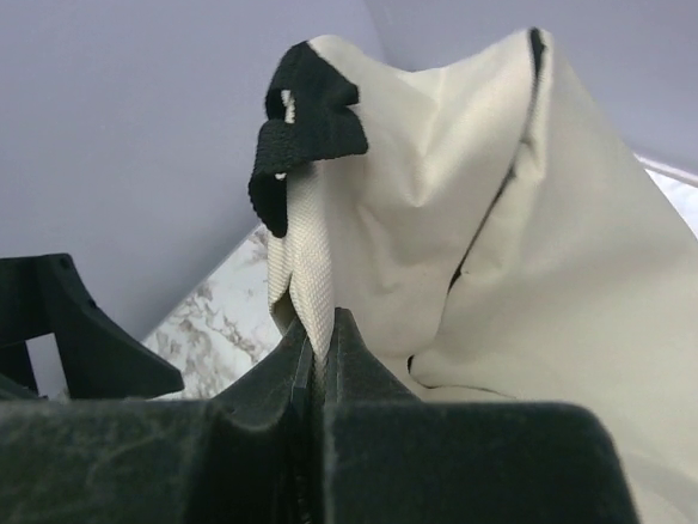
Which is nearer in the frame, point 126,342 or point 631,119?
point 126,342

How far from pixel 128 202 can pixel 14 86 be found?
183mm

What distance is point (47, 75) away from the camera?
50.6 centimetres

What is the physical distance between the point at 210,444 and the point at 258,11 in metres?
0.686

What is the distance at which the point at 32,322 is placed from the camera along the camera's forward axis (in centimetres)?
28.1

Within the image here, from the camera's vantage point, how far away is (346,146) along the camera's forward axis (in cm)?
13.3

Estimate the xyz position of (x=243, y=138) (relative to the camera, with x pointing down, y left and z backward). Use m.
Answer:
(-0.183, 0.157, -0.691)

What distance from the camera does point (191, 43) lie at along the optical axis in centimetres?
58.5

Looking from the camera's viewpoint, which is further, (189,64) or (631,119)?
(189,64)

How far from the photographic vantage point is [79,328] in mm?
283

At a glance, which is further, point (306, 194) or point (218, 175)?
point (218, 175)

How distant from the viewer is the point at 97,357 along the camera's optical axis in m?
0.281

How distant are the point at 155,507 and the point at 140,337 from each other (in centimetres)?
78.5

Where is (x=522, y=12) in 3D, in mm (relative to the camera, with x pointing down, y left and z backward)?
(-277, -193, -513)

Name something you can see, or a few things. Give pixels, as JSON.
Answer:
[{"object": "backpack", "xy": [498, 243]}]

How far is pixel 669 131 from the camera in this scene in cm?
49.1

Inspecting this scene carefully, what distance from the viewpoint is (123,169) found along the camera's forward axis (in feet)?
1.983

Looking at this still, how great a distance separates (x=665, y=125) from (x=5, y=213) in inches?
29.43
